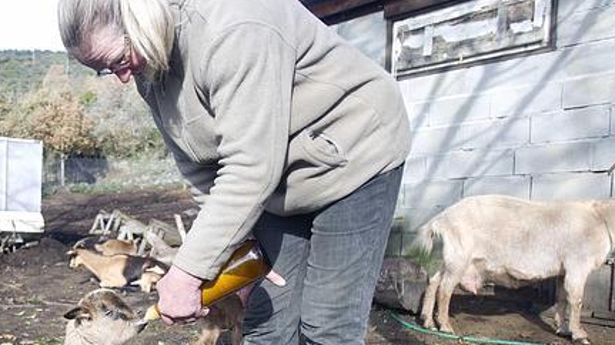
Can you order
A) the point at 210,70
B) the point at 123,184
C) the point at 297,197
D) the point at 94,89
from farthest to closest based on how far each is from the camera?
the point at 94,89, the point at 123,184, the point at 297,197, the point at 210,70

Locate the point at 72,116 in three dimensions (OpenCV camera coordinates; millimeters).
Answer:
(-12918, -3107, 31633)

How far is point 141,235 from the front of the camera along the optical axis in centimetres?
1149

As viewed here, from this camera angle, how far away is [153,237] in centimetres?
1019

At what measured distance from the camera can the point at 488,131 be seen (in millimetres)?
7620

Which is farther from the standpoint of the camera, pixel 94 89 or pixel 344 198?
pixel 94 89

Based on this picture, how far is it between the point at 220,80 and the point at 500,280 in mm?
5624

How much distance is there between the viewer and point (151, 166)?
30.4 m

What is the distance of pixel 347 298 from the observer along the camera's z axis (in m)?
2.13

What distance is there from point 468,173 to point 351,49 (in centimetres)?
602

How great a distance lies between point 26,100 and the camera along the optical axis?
111 ft

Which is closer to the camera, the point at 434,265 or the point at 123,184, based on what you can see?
the point at 434,265

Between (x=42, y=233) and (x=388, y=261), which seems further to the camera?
(x=42, y=233)

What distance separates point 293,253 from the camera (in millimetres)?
2331

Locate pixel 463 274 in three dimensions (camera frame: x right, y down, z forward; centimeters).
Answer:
(163, 108, 645)

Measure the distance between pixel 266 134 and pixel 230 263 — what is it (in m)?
0.56

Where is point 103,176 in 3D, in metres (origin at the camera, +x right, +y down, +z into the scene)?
(-11.18, 0.19, 31.64)

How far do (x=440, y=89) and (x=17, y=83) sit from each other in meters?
58.9

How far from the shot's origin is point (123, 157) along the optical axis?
32.5 metres

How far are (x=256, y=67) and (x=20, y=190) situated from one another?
1090 centimetres

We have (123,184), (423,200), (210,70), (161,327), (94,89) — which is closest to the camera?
(210,70)

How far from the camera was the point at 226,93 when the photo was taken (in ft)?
5.48

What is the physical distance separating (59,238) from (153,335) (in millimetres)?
9307
